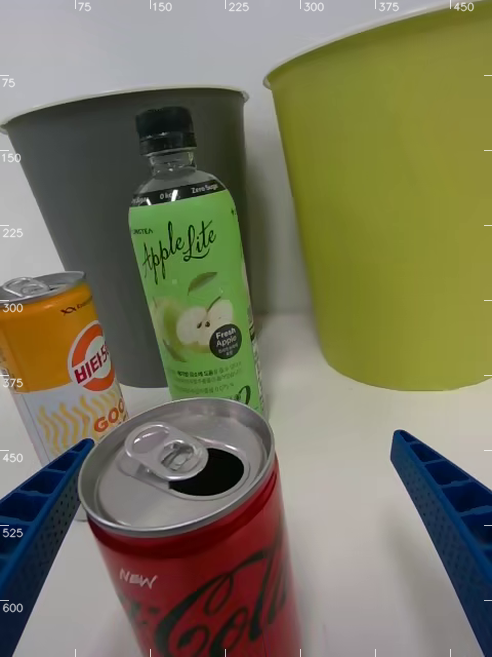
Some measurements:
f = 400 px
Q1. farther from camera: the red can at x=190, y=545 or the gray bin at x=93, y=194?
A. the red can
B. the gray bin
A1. B

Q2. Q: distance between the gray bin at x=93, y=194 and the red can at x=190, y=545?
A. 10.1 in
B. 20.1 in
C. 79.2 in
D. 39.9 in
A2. A

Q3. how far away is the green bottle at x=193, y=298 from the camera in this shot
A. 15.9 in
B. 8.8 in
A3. B

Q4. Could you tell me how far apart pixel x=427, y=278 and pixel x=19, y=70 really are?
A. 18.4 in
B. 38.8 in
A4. A

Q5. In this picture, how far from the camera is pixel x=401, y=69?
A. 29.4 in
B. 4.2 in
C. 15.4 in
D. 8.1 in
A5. D

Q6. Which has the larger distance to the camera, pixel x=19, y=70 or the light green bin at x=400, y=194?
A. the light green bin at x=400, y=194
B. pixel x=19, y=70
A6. B

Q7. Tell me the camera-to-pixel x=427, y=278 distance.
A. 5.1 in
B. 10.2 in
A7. B

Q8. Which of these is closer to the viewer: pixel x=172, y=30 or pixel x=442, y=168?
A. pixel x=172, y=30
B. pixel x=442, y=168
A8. B

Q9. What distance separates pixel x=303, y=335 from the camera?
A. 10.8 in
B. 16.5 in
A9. B

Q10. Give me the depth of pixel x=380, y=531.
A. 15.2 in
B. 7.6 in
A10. B

